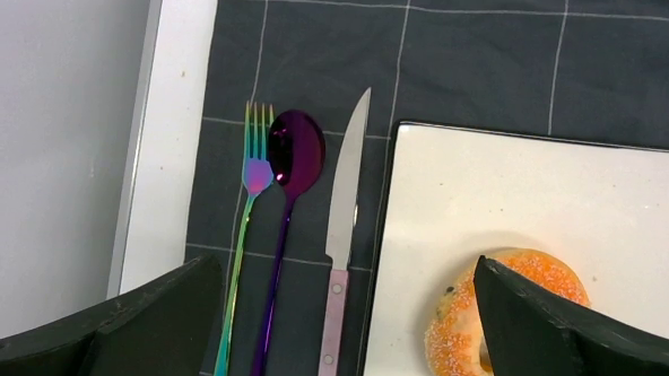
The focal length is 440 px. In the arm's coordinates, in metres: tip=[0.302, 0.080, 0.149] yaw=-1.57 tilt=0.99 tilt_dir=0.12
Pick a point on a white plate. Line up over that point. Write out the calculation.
White plate: pixel (588, 201)
Going straight down, the gripper lands at: (392, 264)
Gap right in the image ≈ 0.116 m
Gap up in the image ≈ 0.035 m
Image right, in the arm's axes = (cos(yaw), sin(yaw)) = (cos(-1.57), sin(-1.57)) = (0.001, -1.000)
Image up, in the arm's axes = (-sin(yaw), cos(yaw)) = (1.000, 0.001)
Move = gap right × image right + gap up × image up = 0.116 × (0.001, -1.000) + 0.035 × (1.000, 0.001) = (0.035, -0.116) m
Target = tip + move = (0.302, 0.080) + (0.035, -0.116) = (0.337, -0.036) m
Distance to move = √(0.035² + (-0.116)²) = 0.121 m
Lined up to begin with (within 0.02 m)? 0.121 ≥ 0.02, so no
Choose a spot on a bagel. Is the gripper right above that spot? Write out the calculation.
Bagel: pixel (458, 342)
Going straight down, the gripper lands at: (392, 264)
Gap right in the image ≈ 0.038 m
Gap up in the image ≈ -0.043 m
Image right, in the arm's axes = (cos(yaw), sin(yaw)) = (cos(-1.57), sin(-1.57)) = (0.001, -1.000)
Image up, in the arm's axes = (-sin(yaw), cos(yaw)) = (1.000, 0.001)
Move = gap right × image right + gap up × image up = 0.038 × (0.001, -1.000) + (-0.043) × (1.000, 0.001) = (-0.043, -0.038) m
Target = tip + move = (0.302, 0.080) + (-0.043, -0.038) = (0.259, 0.042) m
Distance to move = √((-0.043)² + (-0.038)²) = 0.057 m
Lined up (within 0.02 m)? 0.057 ≥ 0.02, so no
